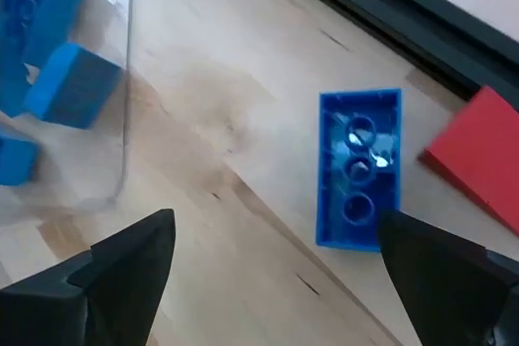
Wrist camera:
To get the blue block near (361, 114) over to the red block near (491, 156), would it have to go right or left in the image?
Right

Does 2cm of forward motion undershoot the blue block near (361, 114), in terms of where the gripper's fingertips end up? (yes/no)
Yes

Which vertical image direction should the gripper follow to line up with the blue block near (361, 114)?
Up

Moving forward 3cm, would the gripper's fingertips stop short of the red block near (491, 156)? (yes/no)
No

